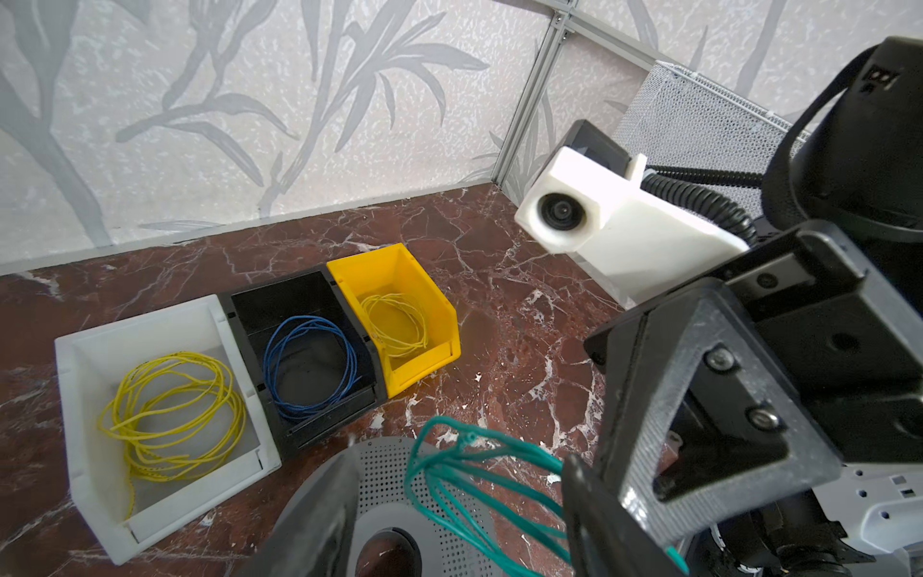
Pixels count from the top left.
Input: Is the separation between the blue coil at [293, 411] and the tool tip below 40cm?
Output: yes
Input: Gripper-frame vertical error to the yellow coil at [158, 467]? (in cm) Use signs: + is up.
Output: -19.3
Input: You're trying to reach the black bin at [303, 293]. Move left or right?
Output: left
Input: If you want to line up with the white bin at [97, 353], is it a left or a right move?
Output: left
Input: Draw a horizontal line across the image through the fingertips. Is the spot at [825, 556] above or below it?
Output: below
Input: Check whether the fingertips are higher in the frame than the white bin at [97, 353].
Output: no
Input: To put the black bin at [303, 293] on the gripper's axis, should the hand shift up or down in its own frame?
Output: down
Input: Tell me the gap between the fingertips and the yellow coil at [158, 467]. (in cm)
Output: 37.3
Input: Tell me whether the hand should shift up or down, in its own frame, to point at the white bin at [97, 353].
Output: down
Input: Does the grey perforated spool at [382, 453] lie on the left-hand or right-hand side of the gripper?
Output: left
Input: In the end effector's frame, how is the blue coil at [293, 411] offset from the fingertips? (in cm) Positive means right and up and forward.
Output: [-18.7, -19.7, 21.2]
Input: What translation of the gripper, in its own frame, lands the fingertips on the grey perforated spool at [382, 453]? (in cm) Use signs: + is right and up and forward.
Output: [-7.3, -19.3, 15.6]
